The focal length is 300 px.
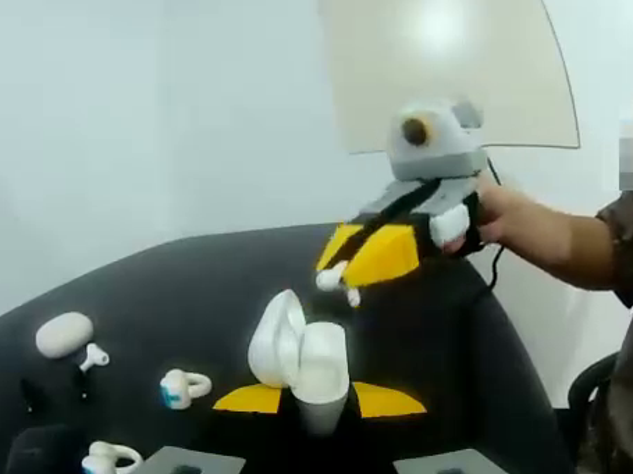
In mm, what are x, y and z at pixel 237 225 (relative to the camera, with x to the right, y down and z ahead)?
(-204, -29, 741)

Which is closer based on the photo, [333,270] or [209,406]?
[209,406]

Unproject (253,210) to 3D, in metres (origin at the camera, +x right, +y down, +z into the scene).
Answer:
(-0.155, -0.066, 0.720)

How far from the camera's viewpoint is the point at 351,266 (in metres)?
0.158

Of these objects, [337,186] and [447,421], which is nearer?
[447,421]

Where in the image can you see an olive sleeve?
[629,242]

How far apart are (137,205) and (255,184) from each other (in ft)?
1.059

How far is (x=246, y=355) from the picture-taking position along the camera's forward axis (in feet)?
0.566

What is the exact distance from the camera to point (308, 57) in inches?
23.56

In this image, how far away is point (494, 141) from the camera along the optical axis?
0.546 metres

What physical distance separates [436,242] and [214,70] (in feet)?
2.417

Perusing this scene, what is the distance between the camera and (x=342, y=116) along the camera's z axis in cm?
61.7

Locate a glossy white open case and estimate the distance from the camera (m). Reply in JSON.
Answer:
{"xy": [299, 353], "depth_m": 0.108}

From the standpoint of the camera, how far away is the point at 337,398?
8.9cm

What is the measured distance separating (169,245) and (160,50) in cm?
59.6

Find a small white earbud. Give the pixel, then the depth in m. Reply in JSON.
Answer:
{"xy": [93, 356], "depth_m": 0.157}

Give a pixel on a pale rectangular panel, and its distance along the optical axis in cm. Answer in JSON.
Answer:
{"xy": [443, 31], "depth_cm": 50.8}

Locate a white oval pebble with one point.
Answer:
(64,335)

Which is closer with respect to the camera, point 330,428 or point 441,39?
point 330,428

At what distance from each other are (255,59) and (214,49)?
0.135 metres

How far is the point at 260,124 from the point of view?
0.664 m

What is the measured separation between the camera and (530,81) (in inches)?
18.97
